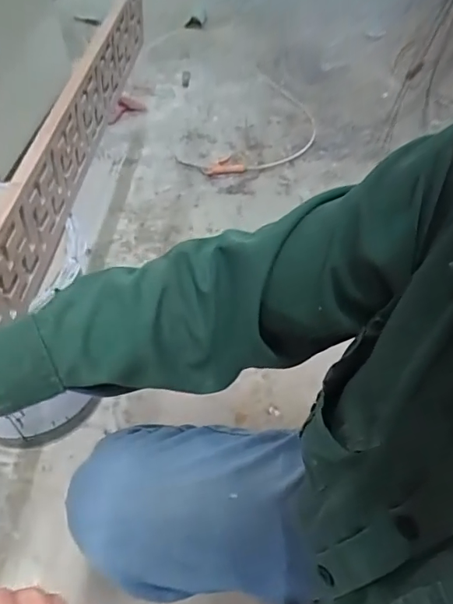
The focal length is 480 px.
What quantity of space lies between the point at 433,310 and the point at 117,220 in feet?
3.607

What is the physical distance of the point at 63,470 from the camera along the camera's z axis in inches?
33.35

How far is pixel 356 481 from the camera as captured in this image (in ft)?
1.028

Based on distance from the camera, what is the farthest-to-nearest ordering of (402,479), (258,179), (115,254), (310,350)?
(258,179), (115,254), (310,350), (402,479)

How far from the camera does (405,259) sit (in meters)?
0.293

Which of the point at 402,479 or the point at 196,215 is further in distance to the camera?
the point at 196,215

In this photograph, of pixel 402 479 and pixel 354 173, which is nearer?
pixel 402 479

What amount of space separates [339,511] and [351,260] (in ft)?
0.570

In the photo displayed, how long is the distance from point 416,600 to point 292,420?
66.4 cm

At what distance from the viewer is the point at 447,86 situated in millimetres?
1589

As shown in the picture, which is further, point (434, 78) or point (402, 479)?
point (434, 78)

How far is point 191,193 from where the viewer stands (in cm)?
128.0

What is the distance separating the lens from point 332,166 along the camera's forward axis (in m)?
1.377

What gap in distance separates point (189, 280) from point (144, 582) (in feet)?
1.102

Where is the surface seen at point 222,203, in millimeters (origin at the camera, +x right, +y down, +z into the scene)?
(-9, -259, 1273)

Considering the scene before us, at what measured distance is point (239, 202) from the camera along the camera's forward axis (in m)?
1.273

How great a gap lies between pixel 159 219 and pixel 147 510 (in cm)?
88.8

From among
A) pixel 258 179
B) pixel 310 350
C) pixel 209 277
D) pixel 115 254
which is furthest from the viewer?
pixel 258 179

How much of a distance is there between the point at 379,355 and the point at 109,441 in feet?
1.093

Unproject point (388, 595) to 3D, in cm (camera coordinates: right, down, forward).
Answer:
(10.6, 19.3, 31.9)

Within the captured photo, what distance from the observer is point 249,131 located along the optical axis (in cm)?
149.5

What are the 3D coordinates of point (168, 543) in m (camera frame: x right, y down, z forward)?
(-0.056, 0.233, 0.466)

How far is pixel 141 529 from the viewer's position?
0.458 metres
